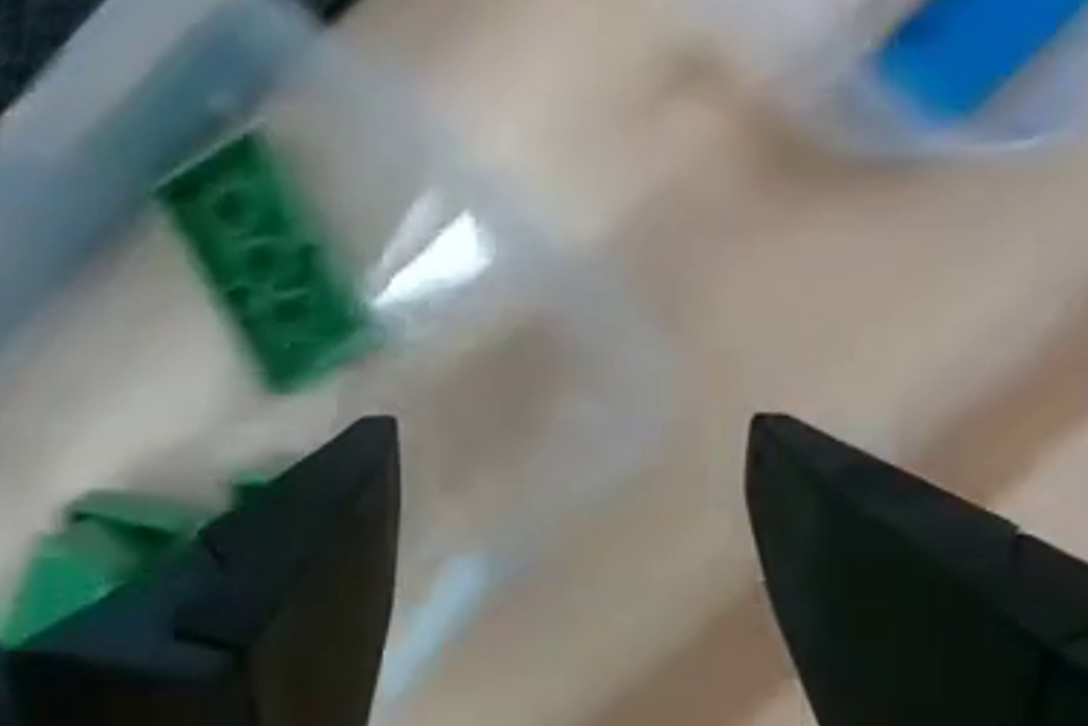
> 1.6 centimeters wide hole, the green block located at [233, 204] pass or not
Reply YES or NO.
NO.
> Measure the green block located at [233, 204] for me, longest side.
I make the green block located at [233, 204] about 6.4 centimeters.
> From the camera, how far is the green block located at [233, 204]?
About 24.4 centimeters.
